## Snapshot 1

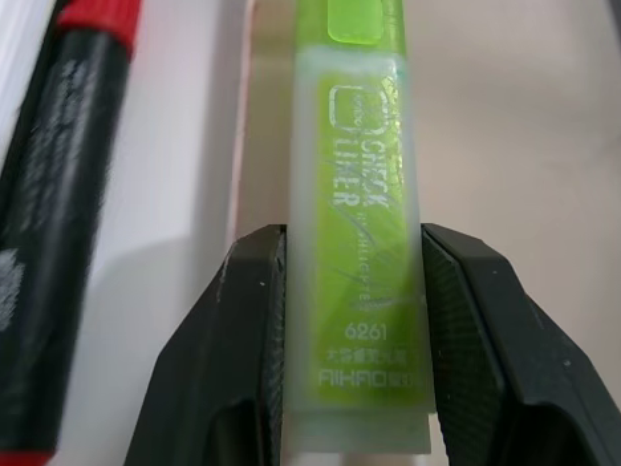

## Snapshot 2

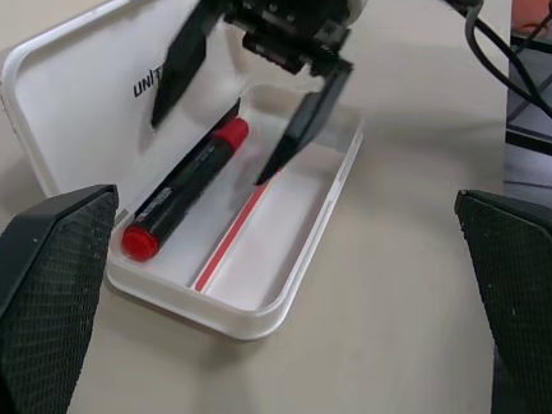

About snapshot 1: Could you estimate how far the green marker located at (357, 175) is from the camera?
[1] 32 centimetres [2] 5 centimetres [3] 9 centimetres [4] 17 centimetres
[3]
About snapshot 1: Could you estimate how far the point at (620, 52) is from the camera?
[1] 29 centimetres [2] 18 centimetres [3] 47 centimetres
[2]
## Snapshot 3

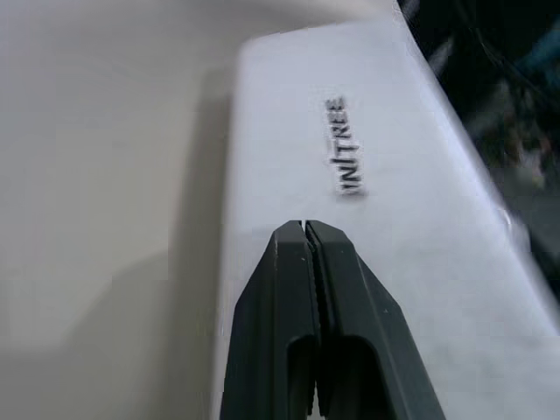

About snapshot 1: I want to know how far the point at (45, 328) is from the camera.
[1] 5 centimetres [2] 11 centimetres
[2]
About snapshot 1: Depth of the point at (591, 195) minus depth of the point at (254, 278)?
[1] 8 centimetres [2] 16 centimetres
[1]
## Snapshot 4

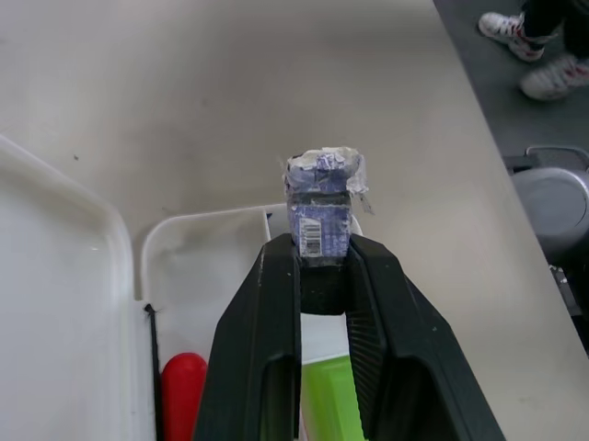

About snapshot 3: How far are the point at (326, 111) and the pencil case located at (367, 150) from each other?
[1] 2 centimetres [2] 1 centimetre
[1]
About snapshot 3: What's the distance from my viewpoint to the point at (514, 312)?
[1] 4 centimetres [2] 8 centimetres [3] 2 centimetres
[2]
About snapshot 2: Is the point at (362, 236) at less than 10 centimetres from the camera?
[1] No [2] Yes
[1]
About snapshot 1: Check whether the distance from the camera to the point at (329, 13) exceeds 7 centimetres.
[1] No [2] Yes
[2]
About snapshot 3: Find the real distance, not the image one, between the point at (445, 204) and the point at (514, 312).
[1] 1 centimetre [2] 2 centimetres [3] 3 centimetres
[3]
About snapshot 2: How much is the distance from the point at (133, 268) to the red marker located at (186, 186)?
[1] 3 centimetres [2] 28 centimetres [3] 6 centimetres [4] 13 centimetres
[3]
